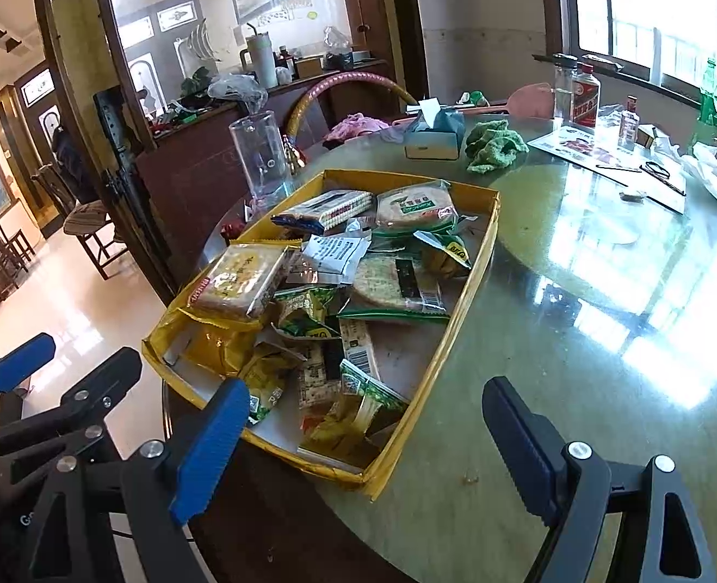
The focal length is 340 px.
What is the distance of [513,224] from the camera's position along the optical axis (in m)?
0.361

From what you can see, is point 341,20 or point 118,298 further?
point 118,298

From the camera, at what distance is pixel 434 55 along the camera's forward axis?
1.592 metres

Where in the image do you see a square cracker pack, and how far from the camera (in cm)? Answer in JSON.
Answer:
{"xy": [242, 278], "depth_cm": 26.2}

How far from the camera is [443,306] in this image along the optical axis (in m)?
0.246

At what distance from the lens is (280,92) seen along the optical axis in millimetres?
1197

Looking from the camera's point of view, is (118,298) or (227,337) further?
(118,298)

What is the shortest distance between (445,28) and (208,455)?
2.168 meters

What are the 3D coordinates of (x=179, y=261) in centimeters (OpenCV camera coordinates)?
(-75.6, -12.7, 127.0)

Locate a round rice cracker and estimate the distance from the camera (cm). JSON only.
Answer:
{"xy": [410, 208], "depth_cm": 31.5}

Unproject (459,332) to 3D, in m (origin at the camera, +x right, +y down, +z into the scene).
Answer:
(0.092, 0.038, 0.293)

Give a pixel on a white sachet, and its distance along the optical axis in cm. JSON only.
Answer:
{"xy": [334, 252], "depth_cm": 27.0}

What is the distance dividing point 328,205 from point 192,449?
0.305 m

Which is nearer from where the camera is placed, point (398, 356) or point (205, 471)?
point (205, 471)

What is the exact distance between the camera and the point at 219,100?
1113 millimetres

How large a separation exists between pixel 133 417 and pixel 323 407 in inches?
54.68

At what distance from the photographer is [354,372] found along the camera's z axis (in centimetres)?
20.0

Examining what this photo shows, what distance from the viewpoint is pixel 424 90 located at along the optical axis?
164.7 cm

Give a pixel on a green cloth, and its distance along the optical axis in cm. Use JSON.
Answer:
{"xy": [492, 146], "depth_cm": 44.0}

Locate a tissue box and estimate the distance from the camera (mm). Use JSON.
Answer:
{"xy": [433, 132], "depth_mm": 464}

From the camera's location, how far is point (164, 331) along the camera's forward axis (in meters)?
0.258

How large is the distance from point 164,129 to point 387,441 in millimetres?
1327

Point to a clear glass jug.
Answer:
[262,160]
